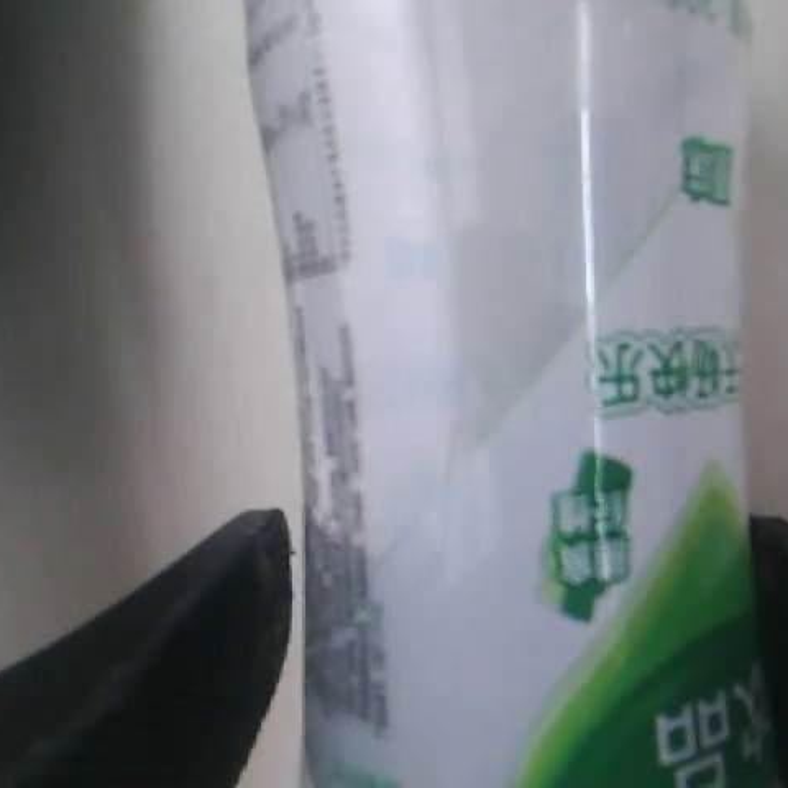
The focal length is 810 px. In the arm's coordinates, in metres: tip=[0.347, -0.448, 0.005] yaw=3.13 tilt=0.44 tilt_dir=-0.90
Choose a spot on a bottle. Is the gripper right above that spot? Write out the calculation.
Bottle: at (516, 412)
Going straight down, the gripper lands at: (523, 572)
Offset right in the picture ≈ 0.010 m
Offset up in the picture ≈ 0.027 m
Picture right, in the arm's axes = (cos(yaw), sin(yaw)) = (cos(3.13), sin(3.13)) = (-1.000, 0.012)
Picture up, in the arm's axes = (-sin(yaw), cos(yaw)) = (-0.012, -1.000)
Move = offset right · picture right + offset up · picture up = 0.010 · (-1.000, 0.012) + 0.027 · (-0.012, -1.000) = (-0.010, -0.027) m
Goal = tip + move = (0.347, -0.448) + (-0.010, -0.027) = (0.337, -0.475) m
Length of the move = √((-0.010)² + (-0.027)²) = 0.029 m
Lined up (within 0.02 m)? 0.029 ≥ 0.02, so no
